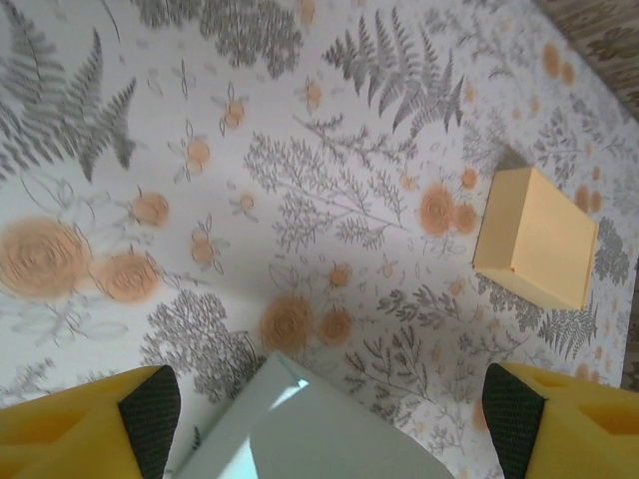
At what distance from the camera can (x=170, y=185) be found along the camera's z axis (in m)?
0.225

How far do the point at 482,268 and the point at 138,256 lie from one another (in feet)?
0.984

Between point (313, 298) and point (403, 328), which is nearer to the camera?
point (313, 298)

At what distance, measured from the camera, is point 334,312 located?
11.51 inches

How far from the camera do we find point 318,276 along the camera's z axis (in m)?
0.283

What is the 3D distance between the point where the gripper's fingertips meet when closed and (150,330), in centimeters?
16.3

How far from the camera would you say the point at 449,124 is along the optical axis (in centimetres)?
35.7

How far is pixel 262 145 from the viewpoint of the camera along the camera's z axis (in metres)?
0.256

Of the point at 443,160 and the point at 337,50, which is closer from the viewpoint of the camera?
the point at 337,50

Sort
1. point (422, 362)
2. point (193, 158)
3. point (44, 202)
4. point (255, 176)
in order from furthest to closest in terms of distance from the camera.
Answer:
point (422, 362), point (255, 176), point (193, 158), point (44, 202)

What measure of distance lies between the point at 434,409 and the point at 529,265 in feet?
0.526

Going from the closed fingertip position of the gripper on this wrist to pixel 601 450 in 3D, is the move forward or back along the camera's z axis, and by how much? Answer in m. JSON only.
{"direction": "back", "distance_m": 0.037}

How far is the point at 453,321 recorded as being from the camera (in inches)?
14.51

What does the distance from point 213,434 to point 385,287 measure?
0.543 ft

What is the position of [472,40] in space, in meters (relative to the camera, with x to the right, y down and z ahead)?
(0.144, -0.193, 0.372)

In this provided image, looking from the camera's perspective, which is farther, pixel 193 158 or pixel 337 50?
pixel 337 50

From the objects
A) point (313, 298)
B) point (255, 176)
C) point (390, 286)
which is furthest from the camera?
point (390, 286)

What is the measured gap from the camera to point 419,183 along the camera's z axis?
33.8 centimetres

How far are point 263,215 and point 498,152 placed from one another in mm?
273

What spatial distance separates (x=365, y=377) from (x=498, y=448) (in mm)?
232

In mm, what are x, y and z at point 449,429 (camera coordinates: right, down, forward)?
(122, 182, 370)

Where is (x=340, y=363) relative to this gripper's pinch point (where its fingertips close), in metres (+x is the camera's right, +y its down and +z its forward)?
(0.012, 0.060, 0.203)

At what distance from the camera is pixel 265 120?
256mm

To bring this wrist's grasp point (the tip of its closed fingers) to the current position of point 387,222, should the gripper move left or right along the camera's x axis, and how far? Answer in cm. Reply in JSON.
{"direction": "right", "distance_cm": 5.1}

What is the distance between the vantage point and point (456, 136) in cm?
36.3

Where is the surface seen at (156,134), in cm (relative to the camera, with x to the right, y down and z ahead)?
(-9.5, -6.0, 22.0)

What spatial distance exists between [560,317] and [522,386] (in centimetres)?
48.5
